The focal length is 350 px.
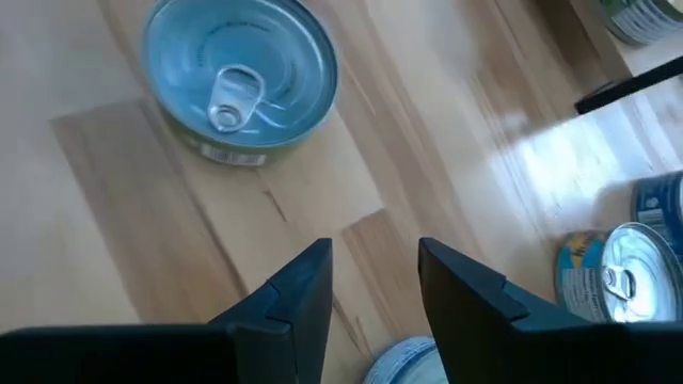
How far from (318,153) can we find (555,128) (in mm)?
201

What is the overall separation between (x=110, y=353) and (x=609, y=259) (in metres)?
0.27

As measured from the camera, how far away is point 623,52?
0.818 ft

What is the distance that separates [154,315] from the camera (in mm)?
149

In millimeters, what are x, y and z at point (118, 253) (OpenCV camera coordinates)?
(-99, 26, 149)

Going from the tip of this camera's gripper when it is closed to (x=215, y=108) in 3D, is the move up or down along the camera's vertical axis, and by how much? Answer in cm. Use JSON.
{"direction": "up", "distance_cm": 5.4}

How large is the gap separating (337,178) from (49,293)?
0.449 ft

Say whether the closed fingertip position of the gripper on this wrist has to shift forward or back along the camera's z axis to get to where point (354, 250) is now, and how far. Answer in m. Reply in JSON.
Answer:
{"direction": "forward", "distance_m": 0.080}

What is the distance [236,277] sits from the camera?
0.539 feet

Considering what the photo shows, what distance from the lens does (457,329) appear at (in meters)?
0.08

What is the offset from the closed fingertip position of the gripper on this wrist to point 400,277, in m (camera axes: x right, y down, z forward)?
(0.020, 0.030, 0.087)

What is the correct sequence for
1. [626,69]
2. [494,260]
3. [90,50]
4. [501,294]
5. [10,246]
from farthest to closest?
[626,69], [494,260], [90,50], [10,246], [501,294]

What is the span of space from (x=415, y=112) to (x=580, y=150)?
0.508 ft

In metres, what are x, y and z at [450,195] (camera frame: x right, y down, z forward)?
(0.066, 0.002, 0.222)

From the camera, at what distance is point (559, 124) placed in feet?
0.91

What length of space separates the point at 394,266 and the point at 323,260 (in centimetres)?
11.7

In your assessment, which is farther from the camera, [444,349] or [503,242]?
[503,242]

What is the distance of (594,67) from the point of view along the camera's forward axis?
0.31 m

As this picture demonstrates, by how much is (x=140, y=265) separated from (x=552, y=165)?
0.908 ft

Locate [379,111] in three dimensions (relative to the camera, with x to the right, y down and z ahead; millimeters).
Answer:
(20, -51, 215)

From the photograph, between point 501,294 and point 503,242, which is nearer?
point 501,294

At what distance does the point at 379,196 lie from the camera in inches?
7.97

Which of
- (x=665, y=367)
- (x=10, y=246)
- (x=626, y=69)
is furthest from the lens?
(x=626, y=69)

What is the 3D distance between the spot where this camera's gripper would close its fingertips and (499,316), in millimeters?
51

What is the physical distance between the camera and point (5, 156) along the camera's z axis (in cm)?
14.2

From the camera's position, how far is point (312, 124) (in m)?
0.16

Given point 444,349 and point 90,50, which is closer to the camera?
point 444,349
